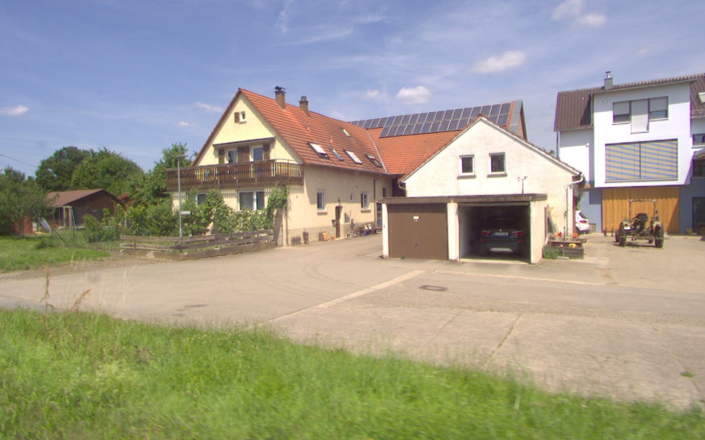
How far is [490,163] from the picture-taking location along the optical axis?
23.3m

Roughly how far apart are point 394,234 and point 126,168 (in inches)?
2317

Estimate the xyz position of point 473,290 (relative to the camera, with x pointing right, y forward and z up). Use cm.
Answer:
(324, 1246, -184)

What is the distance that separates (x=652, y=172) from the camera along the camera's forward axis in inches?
1192

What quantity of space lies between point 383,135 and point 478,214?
2184cm

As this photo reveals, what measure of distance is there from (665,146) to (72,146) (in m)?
79.7

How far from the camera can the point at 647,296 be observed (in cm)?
1197

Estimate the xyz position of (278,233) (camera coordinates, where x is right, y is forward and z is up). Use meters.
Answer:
(-4.14, 24.72, -0.70)

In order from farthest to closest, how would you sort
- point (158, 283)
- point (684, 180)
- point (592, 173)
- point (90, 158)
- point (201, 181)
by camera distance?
point (90, 158) → point (592, 173) → point (684, 180) → point (201, 181) → point (158, 283)

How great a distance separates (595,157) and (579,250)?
15.4m

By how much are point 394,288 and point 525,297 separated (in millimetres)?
3322

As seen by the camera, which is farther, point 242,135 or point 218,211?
point 242,135

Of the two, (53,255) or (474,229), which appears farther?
(474,229)

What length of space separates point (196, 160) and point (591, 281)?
2427 centimetres

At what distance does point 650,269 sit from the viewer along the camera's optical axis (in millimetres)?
16774

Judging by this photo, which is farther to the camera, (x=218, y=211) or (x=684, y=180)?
(x=684, y=180)

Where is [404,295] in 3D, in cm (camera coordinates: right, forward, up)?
(129, 1149, -182)

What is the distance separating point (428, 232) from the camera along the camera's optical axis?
1873 cm

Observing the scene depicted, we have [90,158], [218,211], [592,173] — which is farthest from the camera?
[90,158]

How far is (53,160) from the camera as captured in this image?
233 feet

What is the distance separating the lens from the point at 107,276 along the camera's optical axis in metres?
13.4

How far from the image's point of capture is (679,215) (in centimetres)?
3001

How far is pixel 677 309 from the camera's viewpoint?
1045cm
